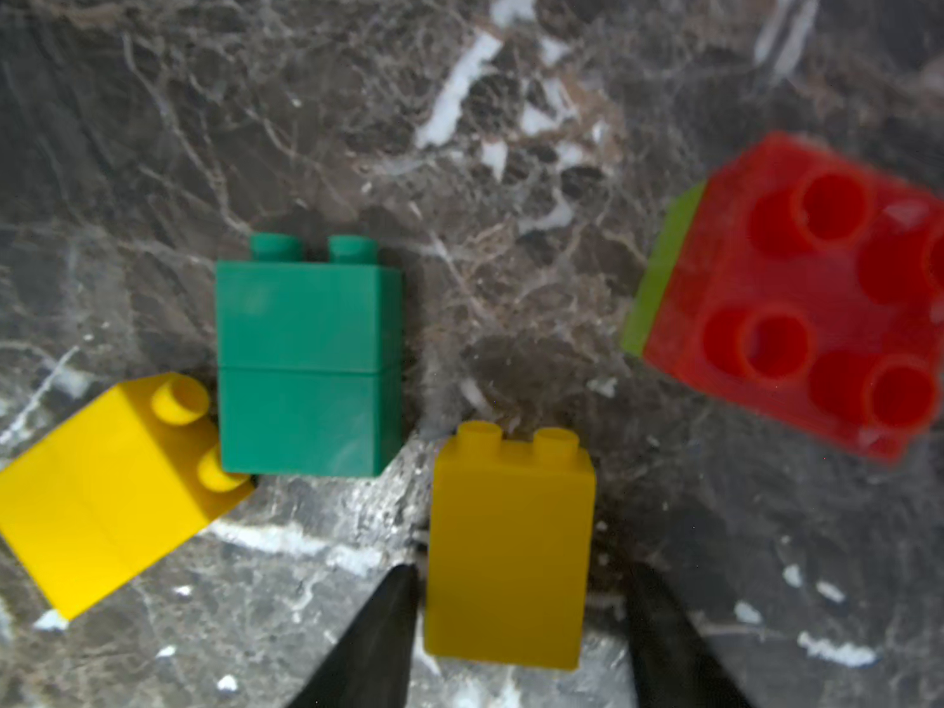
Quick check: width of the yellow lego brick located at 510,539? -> roughly 1.2 inches
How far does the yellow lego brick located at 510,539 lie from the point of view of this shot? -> roughly 3.3 inches
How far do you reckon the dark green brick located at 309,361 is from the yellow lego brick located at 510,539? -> roughly 2.0 inches
